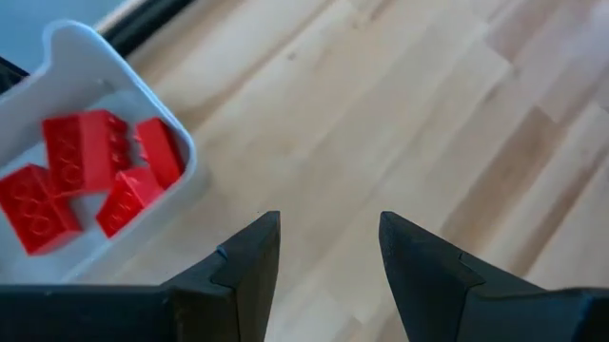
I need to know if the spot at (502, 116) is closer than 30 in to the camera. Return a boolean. true
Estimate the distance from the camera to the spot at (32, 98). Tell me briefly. 8.9 in from the camera.
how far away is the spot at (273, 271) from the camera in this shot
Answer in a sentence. It's roughly 3.6 in from the lens.
